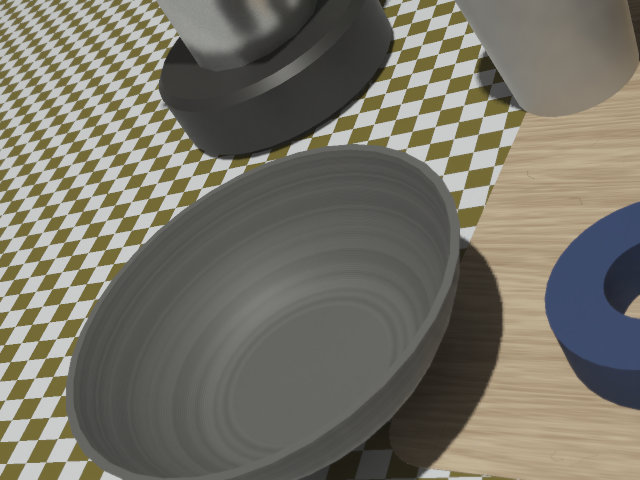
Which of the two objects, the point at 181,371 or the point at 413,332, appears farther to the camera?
the point at 181,371

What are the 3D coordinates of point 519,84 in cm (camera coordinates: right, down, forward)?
(7.7, -6.0, 41.7)

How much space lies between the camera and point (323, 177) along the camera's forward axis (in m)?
0.402

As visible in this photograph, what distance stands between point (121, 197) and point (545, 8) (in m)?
0.245

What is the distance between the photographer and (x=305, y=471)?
314mm

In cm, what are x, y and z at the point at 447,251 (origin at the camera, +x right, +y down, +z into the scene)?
(4.1, 0.4, 34.6)

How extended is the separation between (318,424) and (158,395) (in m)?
0.064

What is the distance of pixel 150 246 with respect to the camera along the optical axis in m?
0.408

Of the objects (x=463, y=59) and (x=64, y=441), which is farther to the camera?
(x=463, y=59)

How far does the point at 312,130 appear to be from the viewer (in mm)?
499

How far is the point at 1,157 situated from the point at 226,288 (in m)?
0.283

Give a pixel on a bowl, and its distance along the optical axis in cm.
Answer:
(270, 321), 40.7 cm

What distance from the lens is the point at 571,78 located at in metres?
0.405

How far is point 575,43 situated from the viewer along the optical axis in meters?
0.395

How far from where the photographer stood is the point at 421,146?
1.479 feet

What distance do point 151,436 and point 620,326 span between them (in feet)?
0.524

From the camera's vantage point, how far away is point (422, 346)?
30.7 centimetres

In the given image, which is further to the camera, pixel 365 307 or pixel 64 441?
pixel 64 441
